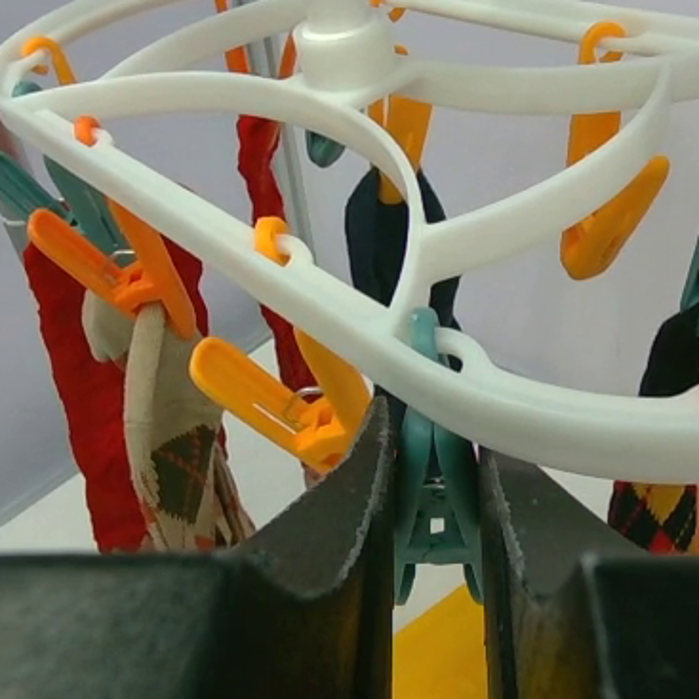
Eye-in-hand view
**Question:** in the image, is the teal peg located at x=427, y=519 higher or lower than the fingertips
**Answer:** lower

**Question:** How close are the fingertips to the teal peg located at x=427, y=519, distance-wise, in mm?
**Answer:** 24 millimetres

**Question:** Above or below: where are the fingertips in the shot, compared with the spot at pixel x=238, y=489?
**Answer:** above

